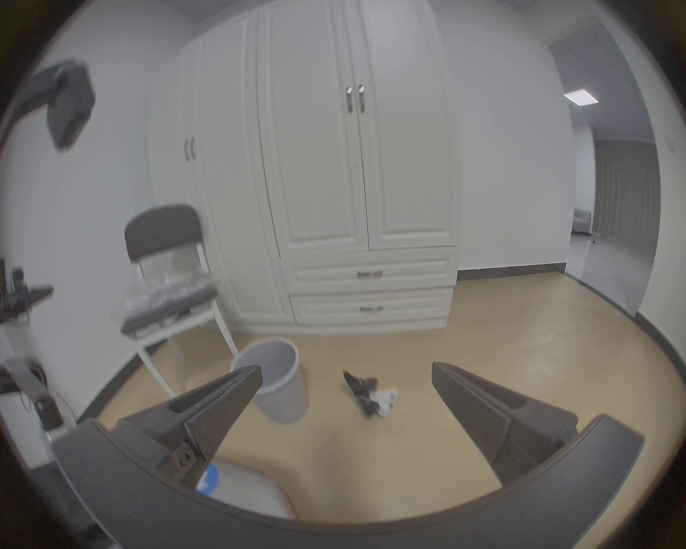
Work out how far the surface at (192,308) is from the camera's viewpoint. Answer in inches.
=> 20.3in
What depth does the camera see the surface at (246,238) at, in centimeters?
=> 78.8cm
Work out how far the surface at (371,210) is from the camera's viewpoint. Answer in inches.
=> 27.5in
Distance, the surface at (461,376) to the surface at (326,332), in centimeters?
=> 93.9cm
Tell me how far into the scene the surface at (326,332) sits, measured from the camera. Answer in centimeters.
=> 96.1cm
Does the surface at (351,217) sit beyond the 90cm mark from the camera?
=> Nope
